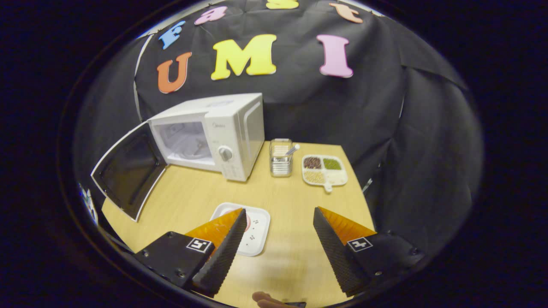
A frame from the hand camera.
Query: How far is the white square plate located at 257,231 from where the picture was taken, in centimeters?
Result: 30.1 cm from the camera.
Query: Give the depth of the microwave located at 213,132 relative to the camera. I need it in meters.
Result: About 0.333 m.
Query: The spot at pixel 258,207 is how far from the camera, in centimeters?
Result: I'd say 37.2 cm.
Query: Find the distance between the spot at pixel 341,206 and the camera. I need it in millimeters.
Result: Roughly 361 mm.
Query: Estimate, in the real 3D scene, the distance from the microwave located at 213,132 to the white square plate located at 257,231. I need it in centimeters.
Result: They're about 31.1 cm apart.
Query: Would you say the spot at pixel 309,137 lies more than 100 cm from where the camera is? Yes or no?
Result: no
